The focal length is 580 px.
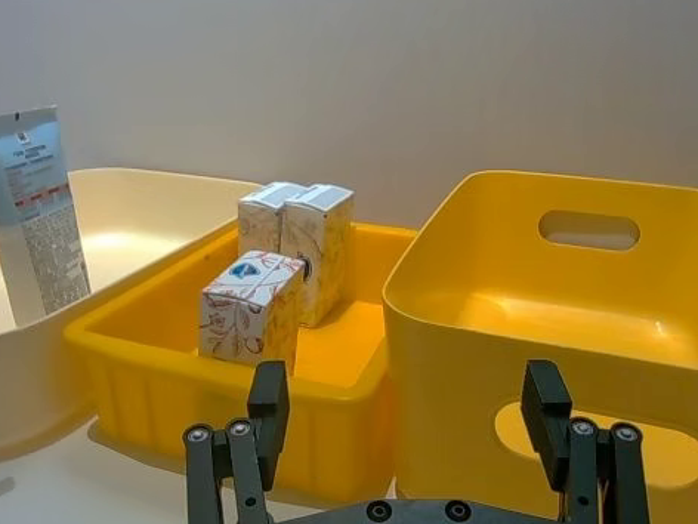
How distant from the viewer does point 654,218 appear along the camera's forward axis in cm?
45.6

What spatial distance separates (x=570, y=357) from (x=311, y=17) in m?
0.405

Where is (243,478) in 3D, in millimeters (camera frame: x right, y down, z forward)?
(-25, 52, 140)

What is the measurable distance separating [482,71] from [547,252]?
161 millimetres

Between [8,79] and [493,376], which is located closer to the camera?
[493,376]

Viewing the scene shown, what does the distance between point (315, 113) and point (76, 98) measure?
0.285 m

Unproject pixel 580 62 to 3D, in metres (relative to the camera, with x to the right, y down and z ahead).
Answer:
(0.180, -0.154, 0.443)

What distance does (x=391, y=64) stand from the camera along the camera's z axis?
49.8cm

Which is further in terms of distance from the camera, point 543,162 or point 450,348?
point 543,162

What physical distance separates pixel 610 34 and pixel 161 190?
45.2 cm

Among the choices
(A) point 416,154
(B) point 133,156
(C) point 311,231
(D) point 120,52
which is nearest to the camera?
(C) point 311,231

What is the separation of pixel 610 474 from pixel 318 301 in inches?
12.92

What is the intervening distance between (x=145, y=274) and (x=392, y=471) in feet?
0.657

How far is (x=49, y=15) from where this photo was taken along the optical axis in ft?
2.010

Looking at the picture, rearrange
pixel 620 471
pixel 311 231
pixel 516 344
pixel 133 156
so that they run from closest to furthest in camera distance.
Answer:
1. pixel 620 471
2. pixel 516 344
3. pixel 311 231
4. pixel 133 156

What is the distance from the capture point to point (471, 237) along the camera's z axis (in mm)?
488

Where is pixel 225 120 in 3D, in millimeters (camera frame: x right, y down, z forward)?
(-121, -140, 578)

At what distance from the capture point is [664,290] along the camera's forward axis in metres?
0.467

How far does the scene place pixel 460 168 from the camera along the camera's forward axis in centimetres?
50.6

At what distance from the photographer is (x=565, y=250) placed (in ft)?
1.598

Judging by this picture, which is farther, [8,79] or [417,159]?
[8,79]

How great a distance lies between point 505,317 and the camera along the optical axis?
49.1 centimetres

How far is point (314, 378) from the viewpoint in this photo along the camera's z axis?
40.8 cm
